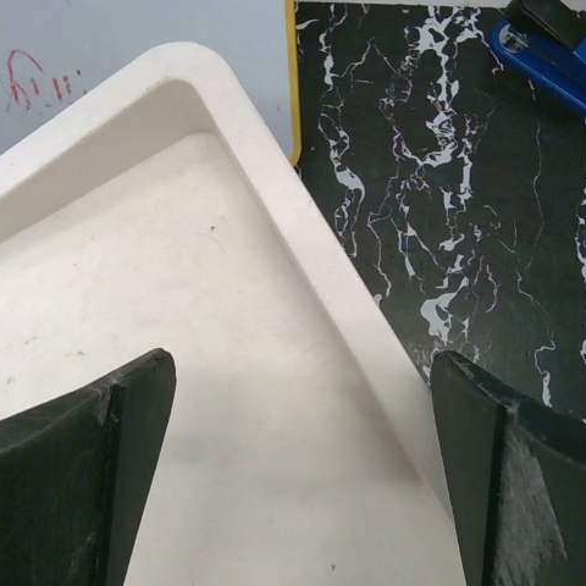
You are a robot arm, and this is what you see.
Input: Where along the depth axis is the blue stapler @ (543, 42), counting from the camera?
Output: 43.4 cm
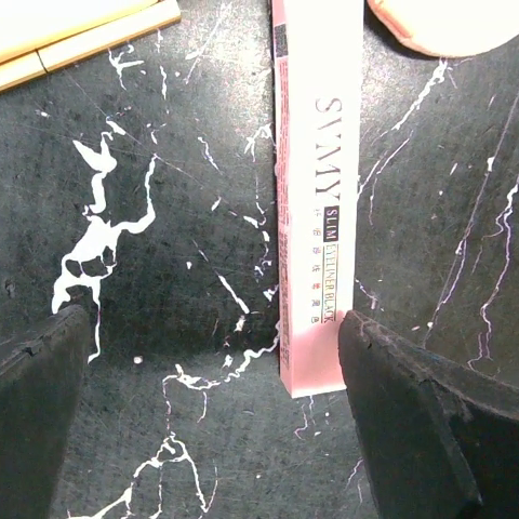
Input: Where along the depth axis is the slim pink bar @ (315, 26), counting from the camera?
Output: 12.1 cm
